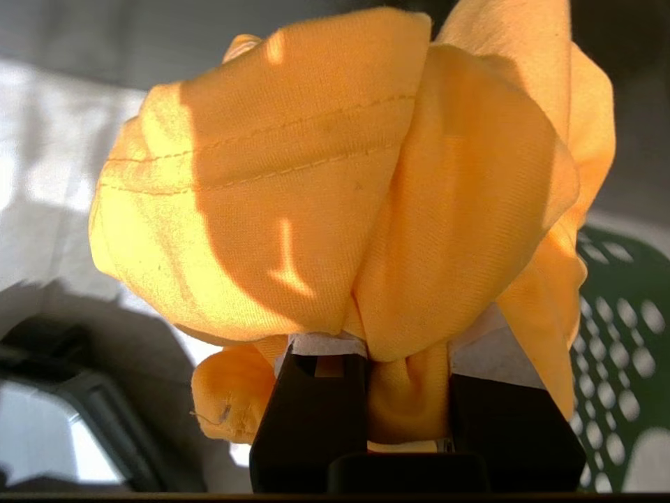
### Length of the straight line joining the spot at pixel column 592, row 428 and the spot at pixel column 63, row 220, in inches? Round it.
About 27 in.

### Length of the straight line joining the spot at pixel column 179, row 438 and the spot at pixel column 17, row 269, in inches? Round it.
About 13 in.

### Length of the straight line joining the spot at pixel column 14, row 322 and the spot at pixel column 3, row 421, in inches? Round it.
About 11 in.

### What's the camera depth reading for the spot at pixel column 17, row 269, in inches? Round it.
About 25 in.

